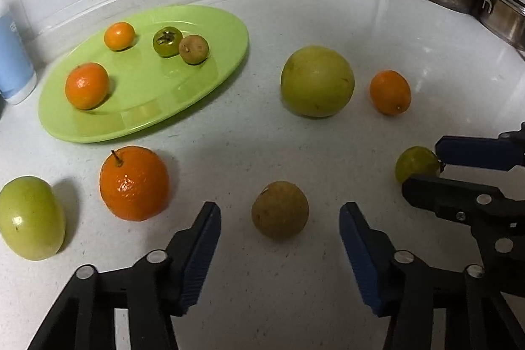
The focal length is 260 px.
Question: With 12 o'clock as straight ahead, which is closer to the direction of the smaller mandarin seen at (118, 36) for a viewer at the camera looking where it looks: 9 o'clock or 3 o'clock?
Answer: 9 o'clock

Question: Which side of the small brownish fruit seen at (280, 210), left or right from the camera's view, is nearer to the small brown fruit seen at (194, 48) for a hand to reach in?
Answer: Left

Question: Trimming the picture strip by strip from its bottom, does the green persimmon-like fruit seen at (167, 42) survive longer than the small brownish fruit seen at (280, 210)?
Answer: Yes

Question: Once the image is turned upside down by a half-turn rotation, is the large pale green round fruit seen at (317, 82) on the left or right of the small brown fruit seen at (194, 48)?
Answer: Left

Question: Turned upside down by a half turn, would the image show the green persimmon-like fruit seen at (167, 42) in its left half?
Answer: No

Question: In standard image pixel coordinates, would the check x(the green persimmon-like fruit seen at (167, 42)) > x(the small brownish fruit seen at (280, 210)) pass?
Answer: No

